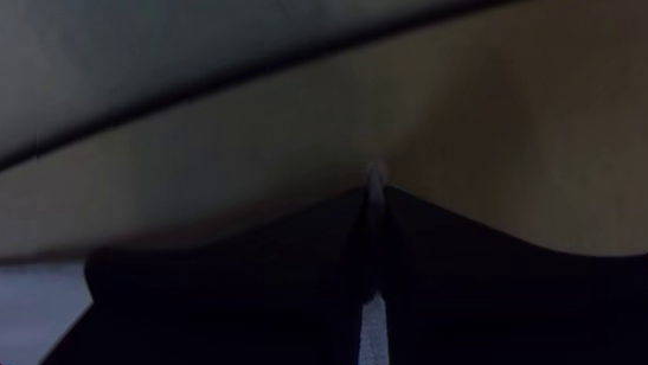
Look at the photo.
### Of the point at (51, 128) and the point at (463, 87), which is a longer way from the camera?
The point at (51, 128).

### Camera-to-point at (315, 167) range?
About 0.134 m.

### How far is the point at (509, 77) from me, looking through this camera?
About 0.127 m.

